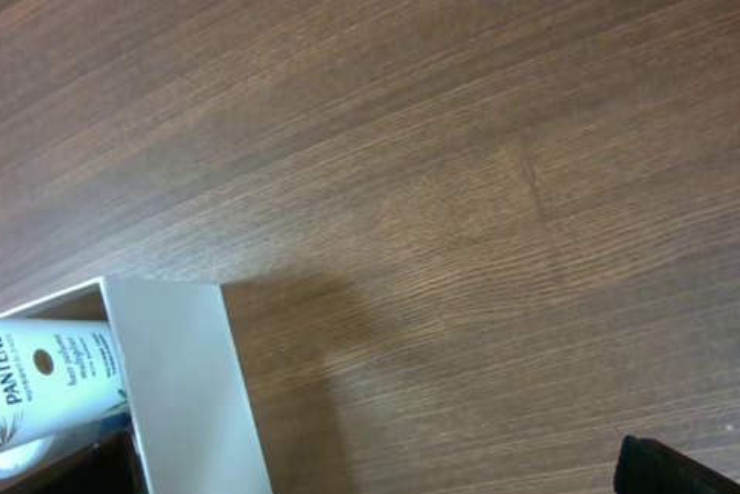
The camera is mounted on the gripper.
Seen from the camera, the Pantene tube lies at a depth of 204 millimeters.
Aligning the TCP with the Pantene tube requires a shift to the left.
